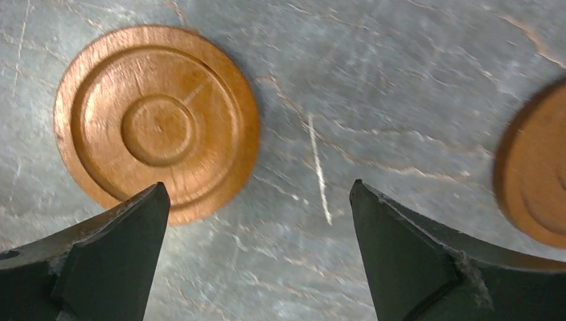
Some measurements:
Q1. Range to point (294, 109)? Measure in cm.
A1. 19.6 centimetres.

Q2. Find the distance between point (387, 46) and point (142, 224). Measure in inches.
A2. 6.0 inches.

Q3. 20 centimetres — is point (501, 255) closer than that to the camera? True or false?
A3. True.

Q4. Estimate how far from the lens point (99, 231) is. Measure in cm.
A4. 9.0 centimetres.

